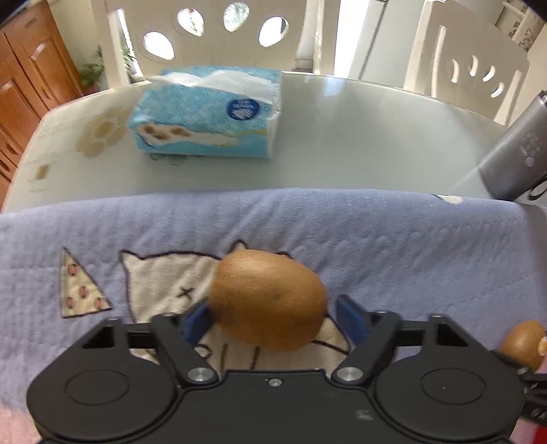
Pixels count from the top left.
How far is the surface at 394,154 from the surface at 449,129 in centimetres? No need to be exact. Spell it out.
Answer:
fourteen centimetres
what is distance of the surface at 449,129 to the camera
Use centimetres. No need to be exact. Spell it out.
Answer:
twenty-eight centimetres
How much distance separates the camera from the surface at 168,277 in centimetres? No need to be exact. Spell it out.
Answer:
sixteen centimetres
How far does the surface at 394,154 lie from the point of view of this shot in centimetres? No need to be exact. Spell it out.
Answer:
twenty-five centimetres
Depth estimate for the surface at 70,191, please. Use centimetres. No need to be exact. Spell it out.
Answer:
twenty-one centimetres
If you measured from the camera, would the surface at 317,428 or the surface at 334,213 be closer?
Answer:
the surface at 317,428
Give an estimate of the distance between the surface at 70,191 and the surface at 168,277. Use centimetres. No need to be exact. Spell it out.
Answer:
eighteen centimetres
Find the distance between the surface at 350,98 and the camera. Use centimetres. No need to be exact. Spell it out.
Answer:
twenty-seven centimetres
